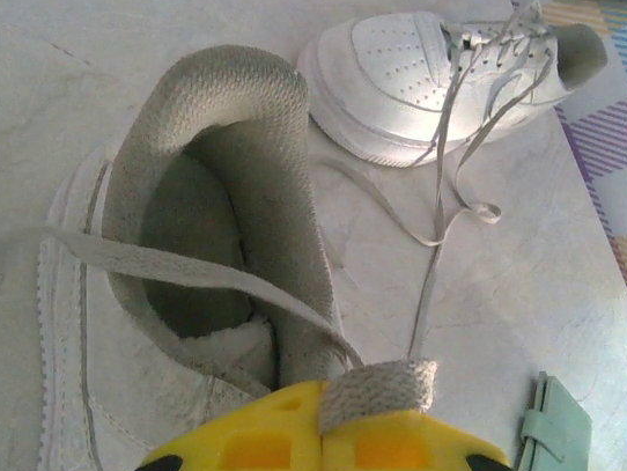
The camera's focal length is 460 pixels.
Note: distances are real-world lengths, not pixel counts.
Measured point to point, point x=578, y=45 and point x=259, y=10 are 0.278 m apart.
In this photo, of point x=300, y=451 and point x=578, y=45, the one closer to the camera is point x=300, y=451.
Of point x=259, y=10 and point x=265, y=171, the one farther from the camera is point x=259, y=10.
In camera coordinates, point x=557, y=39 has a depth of 0.339 m.
